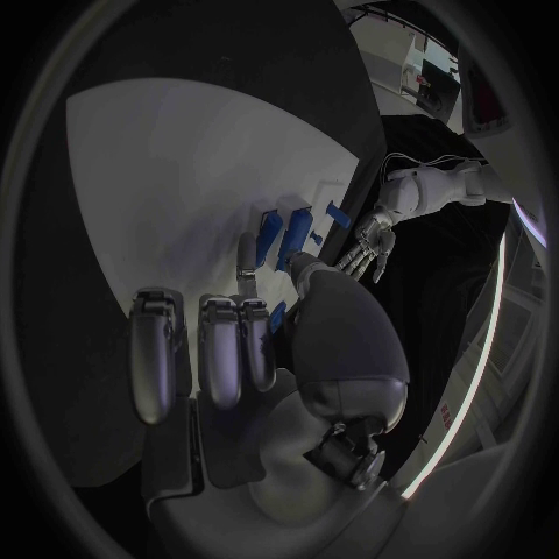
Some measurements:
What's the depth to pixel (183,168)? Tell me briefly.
69 millimeters or so.
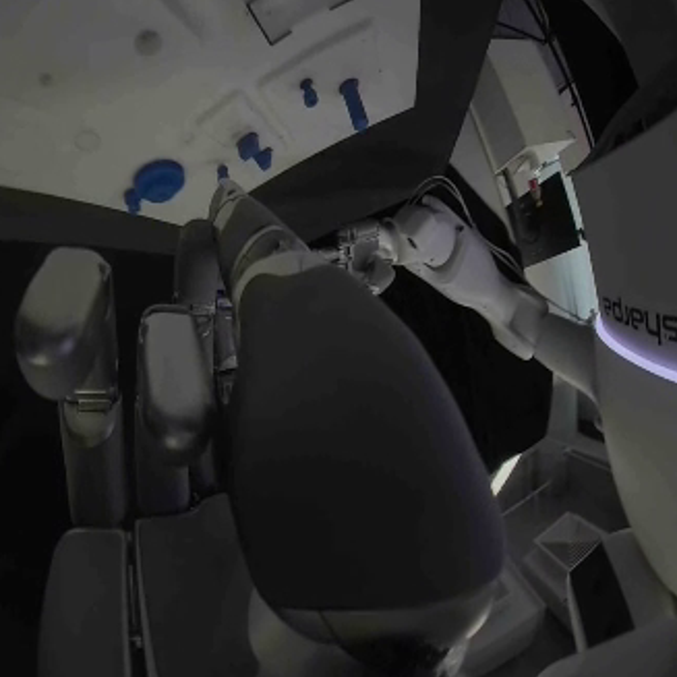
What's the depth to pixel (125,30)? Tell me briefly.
91 millimeters or so.
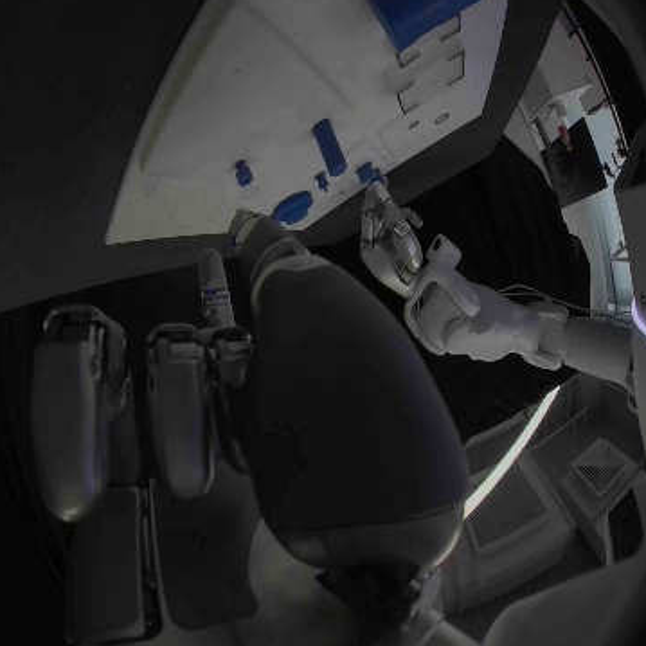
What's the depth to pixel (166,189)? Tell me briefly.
159 millimeters or so.
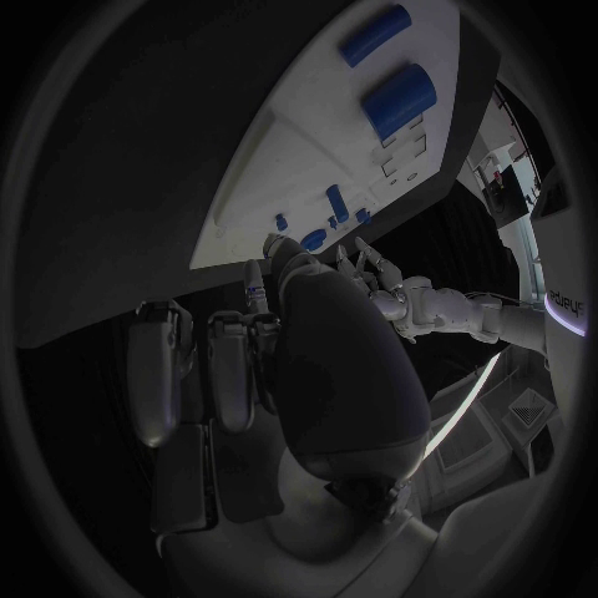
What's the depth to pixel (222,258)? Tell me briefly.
250 millimeters or so.
